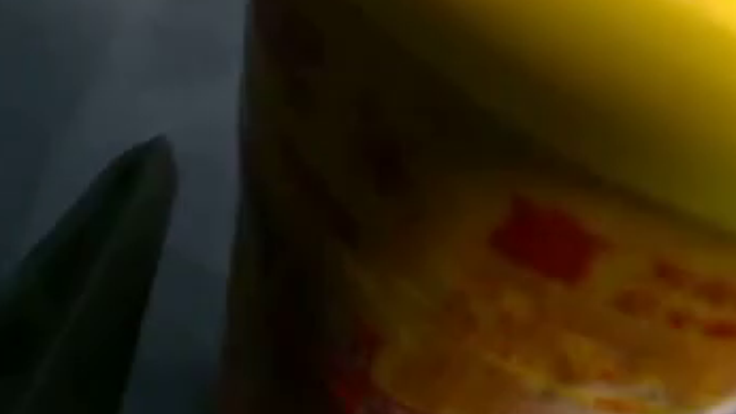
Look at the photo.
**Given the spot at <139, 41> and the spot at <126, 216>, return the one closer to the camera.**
The spot at <126, 216>.

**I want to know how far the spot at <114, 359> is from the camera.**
9.9 cm.

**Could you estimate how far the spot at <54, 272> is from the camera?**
9.2 cm.

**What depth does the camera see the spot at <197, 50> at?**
29.0 cm.

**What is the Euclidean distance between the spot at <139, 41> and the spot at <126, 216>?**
20.6 cm.

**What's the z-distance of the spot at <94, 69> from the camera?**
27.7 cm.

